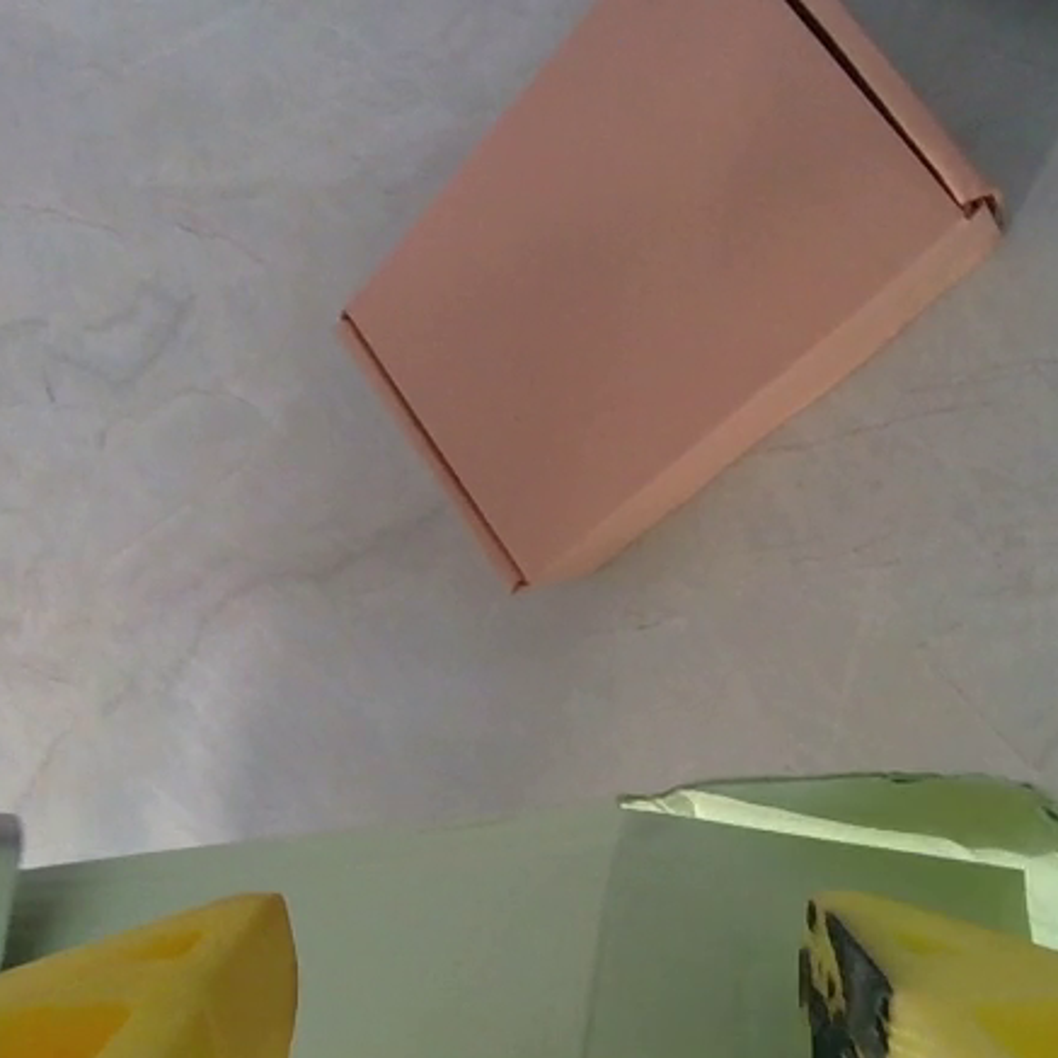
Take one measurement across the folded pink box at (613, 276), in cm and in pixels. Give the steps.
True span ≈ 15.1 cm
Edges: (416, 437), (885, 57)
Apparent span = sqrt((885 - 416)^2 + (437 - 57)^2) = 604 px
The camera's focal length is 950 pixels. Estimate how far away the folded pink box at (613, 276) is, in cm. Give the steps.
Distance from the camera = focal length * true span / apparent span = 950 * 15.1 / 604 = 23.8 cm
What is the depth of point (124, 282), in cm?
39.7
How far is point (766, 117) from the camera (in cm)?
21.5
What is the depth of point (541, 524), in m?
0.26
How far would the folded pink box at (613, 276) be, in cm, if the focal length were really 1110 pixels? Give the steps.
Distance from the camera = focal length * true span / apparent span = 1110 * 15.1 / 604 = 27.8 cm
